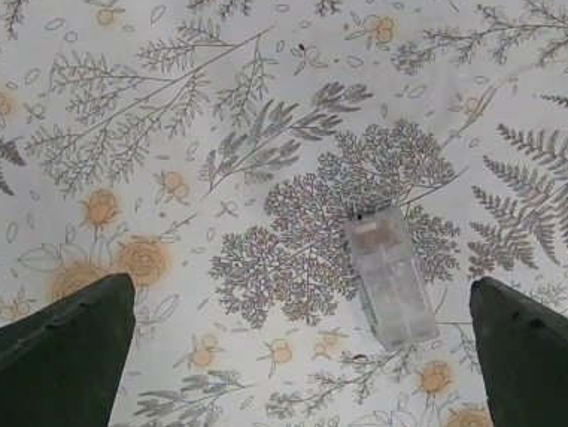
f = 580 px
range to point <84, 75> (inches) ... 13.0
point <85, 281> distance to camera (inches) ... 13.7
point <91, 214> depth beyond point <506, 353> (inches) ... 8.7
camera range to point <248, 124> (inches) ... 13.0
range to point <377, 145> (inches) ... 12.9
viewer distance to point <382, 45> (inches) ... 12.6
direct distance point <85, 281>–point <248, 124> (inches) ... 5.3
